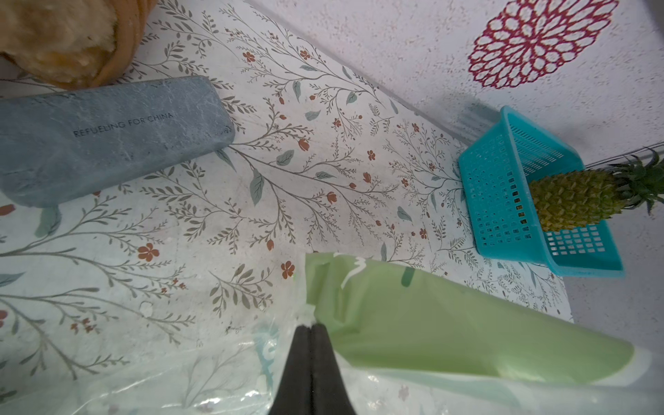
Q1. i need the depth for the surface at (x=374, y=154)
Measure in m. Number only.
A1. 0.361

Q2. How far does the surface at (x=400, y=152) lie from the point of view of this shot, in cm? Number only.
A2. 39.1

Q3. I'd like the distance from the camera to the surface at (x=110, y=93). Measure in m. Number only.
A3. 0.189

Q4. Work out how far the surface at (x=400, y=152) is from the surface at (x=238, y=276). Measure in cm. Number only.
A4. 31.2

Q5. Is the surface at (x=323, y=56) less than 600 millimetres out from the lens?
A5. Yes

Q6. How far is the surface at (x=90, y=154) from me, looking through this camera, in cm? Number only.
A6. 17.4

